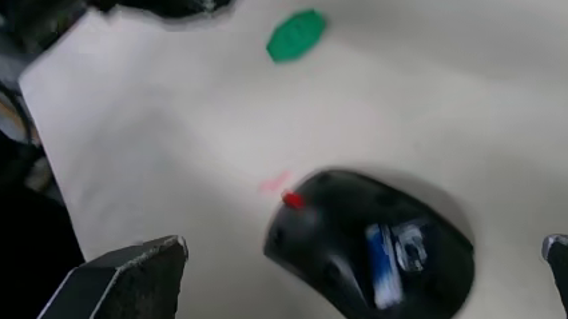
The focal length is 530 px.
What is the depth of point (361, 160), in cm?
28.2
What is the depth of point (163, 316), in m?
0.09
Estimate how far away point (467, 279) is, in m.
0.21
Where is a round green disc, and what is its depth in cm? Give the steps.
Position in the image: (297, 34)
Endpoints: (270, 56), (322, 14)
Apparent size = sqrt((322 - 270)^2 + (56 - 14)^2) = 67 px
Physical size: about 4.5 cm
Depth = focal length * physical size / apparent size = 530 * 4.5 / 67 = 35.6 cm
